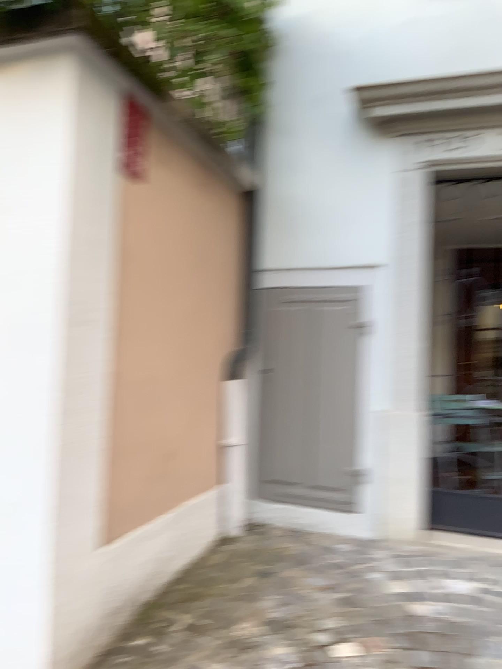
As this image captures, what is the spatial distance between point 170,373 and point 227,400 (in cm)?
63

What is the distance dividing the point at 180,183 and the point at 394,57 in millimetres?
1646

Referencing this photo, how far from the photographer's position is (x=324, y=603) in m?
2.30

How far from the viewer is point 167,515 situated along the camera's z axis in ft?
7.59

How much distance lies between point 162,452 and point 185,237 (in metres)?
0.91

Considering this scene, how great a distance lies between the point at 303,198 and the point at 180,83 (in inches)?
54.0

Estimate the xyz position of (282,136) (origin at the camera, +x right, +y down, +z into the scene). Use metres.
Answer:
(0.20, -1.18, 3.43)

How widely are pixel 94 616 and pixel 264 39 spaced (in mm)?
2922

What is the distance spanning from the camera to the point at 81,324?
179 cm

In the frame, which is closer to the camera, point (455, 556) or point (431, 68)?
point (455, 556)

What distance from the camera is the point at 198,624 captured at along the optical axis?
7.06 ft

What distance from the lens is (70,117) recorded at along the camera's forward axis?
183 centimetres

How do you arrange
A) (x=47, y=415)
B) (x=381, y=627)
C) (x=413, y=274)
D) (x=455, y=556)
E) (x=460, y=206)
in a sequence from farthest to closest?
(x=460, y=206) > (x=413, y=274) > (x=455, y=556) > (x=381, y=627) > (x=47, y=415)

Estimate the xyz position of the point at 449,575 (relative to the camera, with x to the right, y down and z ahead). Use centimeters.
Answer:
(91, 112, 253)

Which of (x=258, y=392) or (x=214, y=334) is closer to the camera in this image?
(x=214, y=334)

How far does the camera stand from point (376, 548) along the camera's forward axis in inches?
111

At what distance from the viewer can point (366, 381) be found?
312 centimetres

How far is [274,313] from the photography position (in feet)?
11.1

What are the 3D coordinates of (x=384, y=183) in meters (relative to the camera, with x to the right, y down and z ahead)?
(0.76, -0.81, 3.14)

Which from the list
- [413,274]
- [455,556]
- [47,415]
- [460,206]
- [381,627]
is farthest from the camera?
[460,206]

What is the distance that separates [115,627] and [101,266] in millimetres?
1255

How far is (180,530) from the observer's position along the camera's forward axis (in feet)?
7.98

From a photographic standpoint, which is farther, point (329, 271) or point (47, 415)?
point (329, 271)
